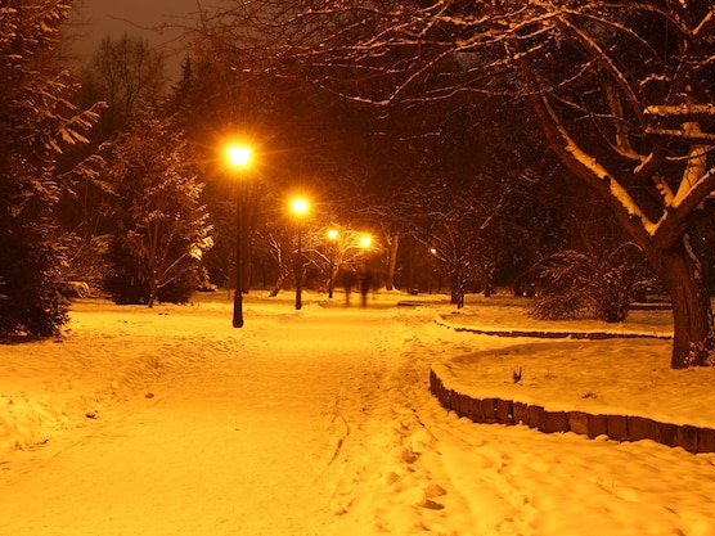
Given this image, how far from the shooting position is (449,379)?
977 cm

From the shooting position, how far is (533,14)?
24.9 feet

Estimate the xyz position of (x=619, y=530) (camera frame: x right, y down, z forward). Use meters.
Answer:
(1.68, 1.69, 4.56)

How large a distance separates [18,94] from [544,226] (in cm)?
3452

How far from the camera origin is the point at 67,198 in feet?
144

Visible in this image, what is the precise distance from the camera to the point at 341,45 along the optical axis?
29.7 feet

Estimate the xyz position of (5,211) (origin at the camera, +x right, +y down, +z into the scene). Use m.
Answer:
(-7.44, -1.20, 15.06)

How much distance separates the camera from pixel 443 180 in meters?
42.5

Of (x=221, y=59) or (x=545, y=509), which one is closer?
(x=545, y=509)

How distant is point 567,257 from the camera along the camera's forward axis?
852 inches

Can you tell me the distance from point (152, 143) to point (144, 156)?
0.68 metres

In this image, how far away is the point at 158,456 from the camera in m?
6.94

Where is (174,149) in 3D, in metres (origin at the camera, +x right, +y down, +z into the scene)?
(-7.78, -5.02, 30.17)

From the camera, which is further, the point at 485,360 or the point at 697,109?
the point at 485,360

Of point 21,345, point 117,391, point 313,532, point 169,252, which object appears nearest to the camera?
point 313,532

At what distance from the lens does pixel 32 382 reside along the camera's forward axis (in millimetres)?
9853

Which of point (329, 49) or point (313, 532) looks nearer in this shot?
point (313, 532)

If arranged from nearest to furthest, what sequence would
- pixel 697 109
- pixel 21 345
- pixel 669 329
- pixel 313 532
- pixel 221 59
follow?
pixel 313 532 → pixel 697 109 → pixel 221 59 → pixel 21 345 → pixel 669 329

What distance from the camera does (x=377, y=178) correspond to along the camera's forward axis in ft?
160

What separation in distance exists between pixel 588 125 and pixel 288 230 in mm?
31471

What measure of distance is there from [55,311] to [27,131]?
4219 millimetres

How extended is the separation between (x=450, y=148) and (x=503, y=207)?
31198 mm

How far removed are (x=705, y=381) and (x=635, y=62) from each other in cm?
547
